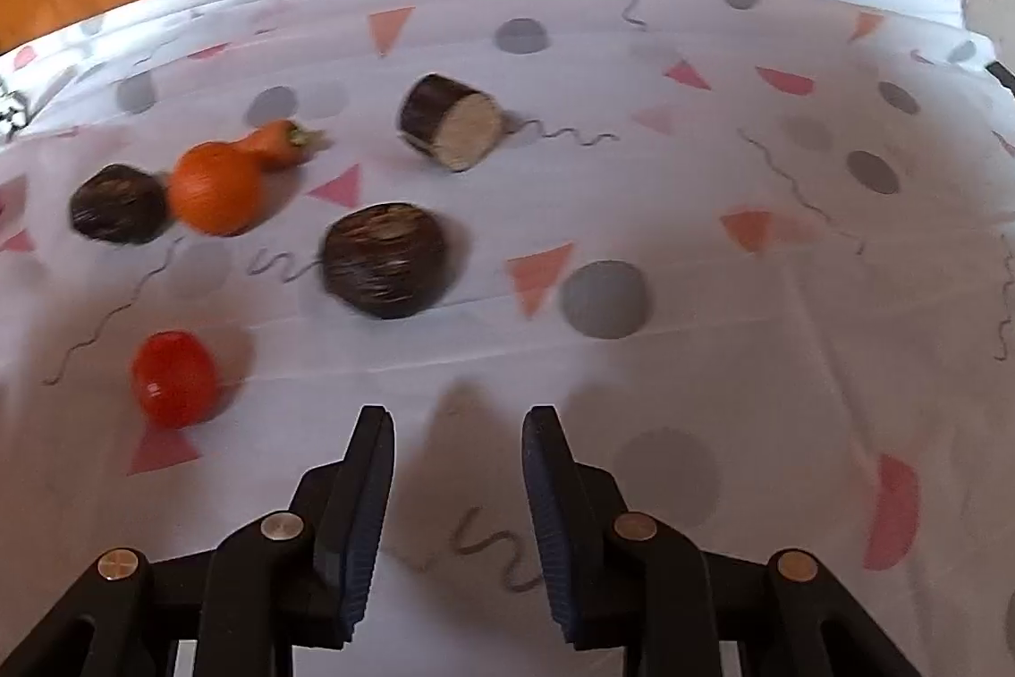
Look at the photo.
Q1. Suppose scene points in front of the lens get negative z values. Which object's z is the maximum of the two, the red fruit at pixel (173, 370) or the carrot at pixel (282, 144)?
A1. the red fruit

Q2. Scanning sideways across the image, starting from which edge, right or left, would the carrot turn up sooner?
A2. left

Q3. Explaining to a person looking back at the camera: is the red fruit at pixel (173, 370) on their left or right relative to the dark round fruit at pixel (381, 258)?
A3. right

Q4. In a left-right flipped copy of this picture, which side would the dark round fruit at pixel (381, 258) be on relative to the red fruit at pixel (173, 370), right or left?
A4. left

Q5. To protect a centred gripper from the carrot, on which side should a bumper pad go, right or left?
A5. left

